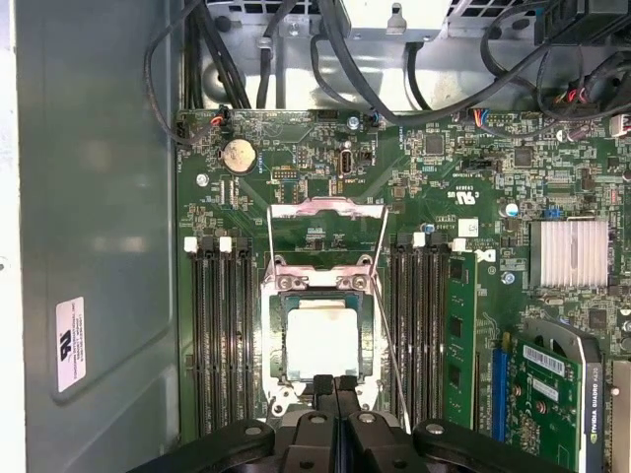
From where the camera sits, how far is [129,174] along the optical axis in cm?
18.4

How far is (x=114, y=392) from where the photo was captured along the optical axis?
170 mm

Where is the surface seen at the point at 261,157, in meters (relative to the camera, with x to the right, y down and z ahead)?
(-0.032, -0.053, 0.246)

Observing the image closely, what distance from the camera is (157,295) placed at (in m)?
0.219

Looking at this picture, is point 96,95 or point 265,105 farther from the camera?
point 265,105

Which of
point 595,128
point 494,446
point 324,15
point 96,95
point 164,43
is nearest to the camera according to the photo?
point 494,446

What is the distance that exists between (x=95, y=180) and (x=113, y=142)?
2.4 cm

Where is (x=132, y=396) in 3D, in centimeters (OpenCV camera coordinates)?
(-8.7, 7.6, 18.8)

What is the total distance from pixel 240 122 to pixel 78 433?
183 millimetres

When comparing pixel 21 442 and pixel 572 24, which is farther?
pixel 572 24

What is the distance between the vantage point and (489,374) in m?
0.255

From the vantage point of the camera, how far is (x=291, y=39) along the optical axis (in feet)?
0.847

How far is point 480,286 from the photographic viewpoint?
25.3 cm

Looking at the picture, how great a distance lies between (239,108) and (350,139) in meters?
0.076

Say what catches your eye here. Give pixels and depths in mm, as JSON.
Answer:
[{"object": "green graphics card", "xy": [552, 395], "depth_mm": 200}, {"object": "cpu cover", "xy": [322, 343], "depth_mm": 242}, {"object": "finned heatsink", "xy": [569, 252], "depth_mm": 245}]

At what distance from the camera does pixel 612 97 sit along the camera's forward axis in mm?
253

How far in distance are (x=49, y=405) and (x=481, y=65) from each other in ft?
0.974

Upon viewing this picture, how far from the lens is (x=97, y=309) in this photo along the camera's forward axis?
0.508 ft
